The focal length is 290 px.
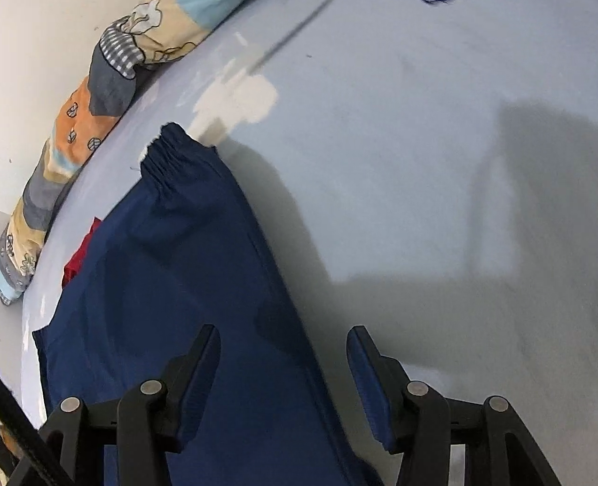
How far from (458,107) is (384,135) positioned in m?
0.048

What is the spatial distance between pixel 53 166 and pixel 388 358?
0.776 metres

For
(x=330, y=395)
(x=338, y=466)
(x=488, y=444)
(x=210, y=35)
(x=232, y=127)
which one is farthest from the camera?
(x=210, y=35)

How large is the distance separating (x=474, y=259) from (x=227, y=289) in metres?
0.129

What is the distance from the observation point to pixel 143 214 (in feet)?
0.749

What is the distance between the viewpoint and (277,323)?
0.459 feet

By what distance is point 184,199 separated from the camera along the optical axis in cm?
20.4

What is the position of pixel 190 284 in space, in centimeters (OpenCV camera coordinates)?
(-6.9, 2.6, 17.5)

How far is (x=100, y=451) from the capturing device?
52 millimetres

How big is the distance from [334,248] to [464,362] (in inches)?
3.35

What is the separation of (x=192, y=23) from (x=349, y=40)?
328 mm

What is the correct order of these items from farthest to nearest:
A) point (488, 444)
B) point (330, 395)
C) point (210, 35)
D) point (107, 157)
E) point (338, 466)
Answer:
point (107, 157) > point (210, 35) > point (330, 395) > point (338, 466) > point (488, 444)

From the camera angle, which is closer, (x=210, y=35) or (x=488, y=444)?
(x=488, y=444)

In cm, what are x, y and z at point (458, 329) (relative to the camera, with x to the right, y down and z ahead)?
(6.8, 3.6, 10.7)

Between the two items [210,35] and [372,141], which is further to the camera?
[210,35]

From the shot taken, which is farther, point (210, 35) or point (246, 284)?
point (210, 35)

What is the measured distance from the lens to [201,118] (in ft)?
0.884

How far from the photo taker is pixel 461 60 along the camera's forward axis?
137mm

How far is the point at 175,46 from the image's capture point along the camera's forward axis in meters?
0.382

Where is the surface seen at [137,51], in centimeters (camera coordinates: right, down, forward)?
(-26.8, -33.2, 35.6)

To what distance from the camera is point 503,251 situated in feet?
0.344

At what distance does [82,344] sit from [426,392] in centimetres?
32.7

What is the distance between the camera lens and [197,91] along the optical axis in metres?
0.304
